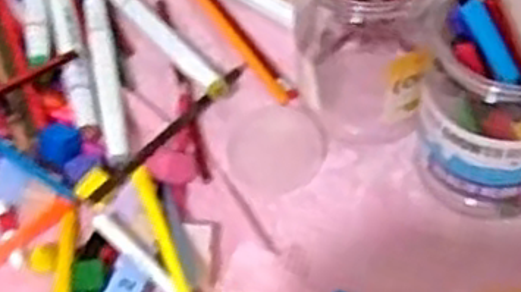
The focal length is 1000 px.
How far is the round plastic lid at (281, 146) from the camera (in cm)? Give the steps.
Edges: (224, 149), (327, 149)
Real size ≈ 7.1 cm
Apparent size = 327 - 224 = 103 px
Depth = focal length × real size / apparent size = 1000 × 7.1 / 103 = 68.9 cm
